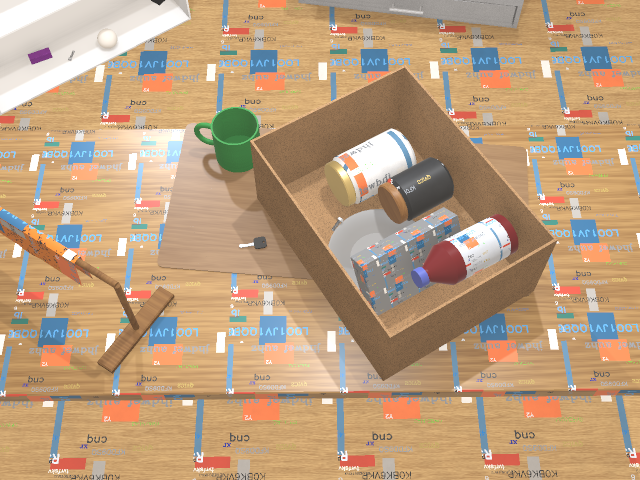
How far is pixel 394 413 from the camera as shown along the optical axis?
2302 mm

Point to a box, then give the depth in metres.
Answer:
(399, 259), 1.331 metres

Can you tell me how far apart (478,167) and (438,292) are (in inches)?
8.47

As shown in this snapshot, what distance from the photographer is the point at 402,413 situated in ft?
7.553

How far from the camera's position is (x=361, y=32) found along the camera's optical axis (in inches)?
117.52

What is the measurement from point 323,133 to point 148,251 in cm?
36.0

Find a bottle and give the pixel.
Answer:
(468,252)

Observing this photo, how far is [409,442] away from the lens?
7.423 feet

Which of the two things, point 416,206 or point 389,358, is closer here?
point 389,358

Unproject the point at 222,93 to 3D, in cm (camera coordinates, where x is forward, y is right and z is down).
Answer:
(285.3, -32.4, -48.6)

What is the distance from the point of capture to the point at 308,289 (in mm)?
1430

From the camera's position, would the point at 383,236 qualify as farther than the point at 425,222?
Yes

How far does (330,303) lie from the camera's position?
140.9cm

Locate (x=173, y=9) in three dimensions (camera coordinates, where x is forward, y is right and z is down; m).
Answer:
(3.036, -0.517, -0.814)

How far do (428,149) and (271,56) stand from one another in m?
1.534

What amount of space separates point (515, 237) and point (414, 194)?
7.05 inches

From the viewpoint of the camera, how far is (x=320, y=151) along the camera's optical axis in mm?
1505

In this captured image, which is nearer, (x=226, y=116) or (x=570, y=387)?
(x=570, y=387)

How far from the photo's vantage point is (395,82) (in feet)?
4.809
